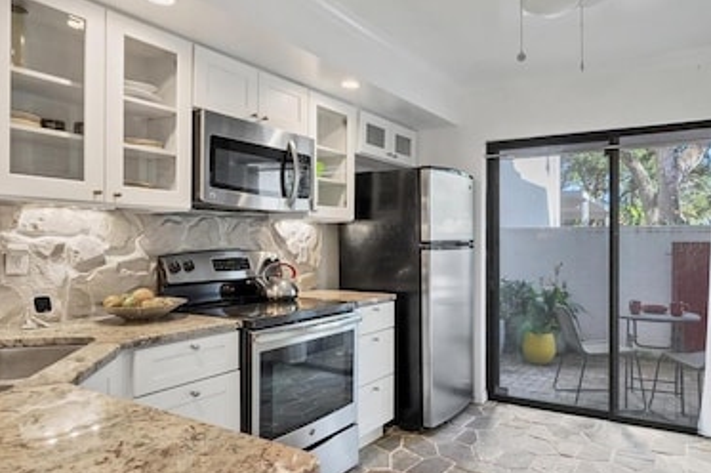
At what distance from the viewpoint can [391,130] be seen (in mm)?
4045

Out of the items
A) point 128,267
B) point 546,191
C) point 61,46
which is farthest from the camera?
point 546,191

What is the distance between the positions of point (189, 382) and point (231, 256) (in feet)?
3.43

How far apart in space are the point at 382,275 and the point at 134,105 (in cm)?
191

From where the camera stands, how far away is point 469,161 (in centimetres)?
416

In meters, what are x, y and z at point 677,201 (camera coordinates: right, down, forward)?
(2.31, -0.25, 3.47)

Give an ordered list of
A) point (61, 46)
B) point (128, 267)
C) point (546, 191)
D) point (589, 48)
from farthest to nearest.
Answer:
1. point (546, 191)
2. point (589, 48)
3. point (128, 267)
4. point (61, 46)

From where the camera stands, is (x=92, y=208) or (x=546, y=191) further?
(x=546, y=191)

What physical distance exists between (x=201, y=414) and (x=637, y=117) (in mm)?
3301

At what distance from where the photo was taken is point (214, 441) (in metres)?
0.94

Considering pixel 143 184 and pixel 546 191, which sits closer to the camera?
pixel 143 184

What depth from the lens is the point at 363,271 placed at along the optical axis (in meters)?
3.75

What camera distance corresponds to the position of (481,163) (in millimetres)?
4114

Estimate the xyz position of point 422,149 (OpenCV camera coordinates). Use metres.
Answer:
(0.59, -0.74, 4.41)

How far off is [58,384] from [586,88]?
12.0 feet

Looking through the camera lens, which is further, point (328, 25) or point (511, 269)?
point (511, 269)

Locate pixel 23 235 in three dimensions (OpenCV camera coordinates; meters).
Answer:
(-1.37, 0.00, 2.32)

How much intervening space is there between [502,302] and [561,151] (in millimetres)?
1292

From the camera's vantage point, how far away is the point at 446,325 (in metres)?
3.62

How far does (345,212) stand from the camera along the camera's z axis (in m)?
3.56

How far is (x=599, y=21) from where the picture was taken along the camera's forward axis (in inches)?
112

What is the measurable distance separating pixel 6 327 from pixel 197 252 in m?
0.93

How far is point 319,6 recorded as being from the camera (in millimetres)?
2734
